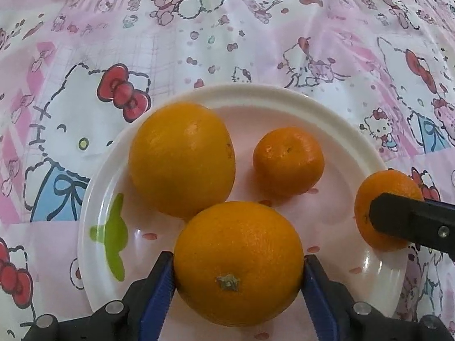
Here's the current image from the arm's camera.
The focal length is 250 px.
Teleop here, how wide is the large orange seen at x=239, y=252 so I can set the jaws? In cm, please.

It's about 5.6 cm across.

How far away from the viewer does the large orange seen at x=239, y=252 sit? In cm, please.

Its depth is about 9.6 cm.

